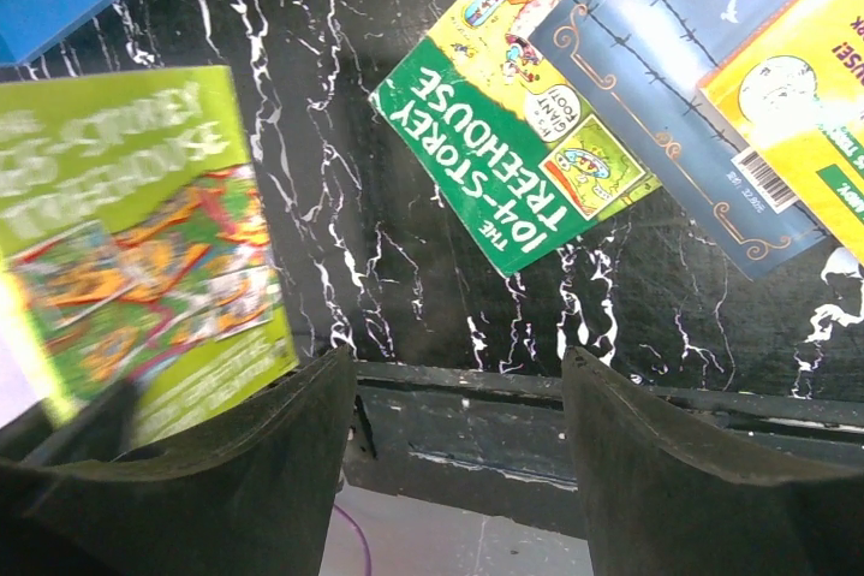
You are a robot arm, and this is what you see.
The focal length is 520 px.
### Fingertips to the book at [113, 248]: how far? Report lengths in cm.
19.5 centimeters

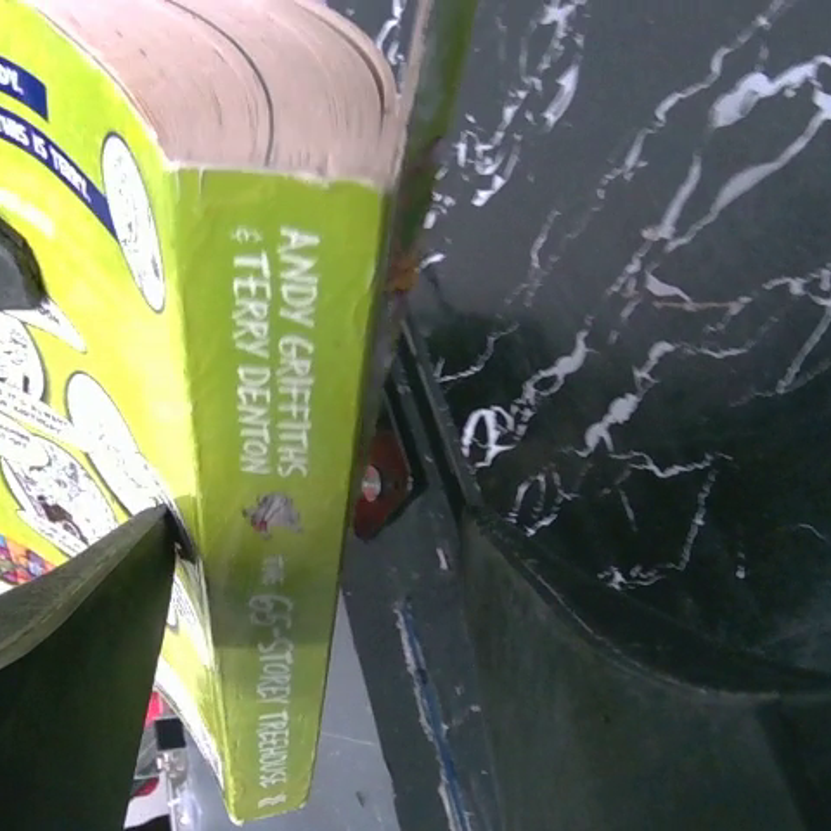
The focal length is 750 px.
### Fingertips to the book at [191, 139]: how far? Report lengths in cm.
8.3 centimeters

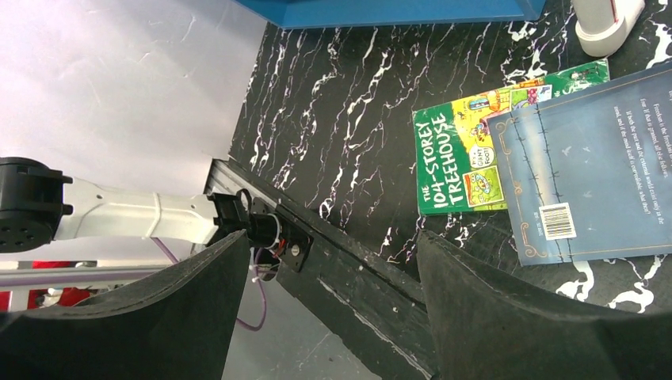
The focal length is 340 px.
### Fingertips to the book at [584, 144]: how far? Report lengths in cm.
27.1 centimeters

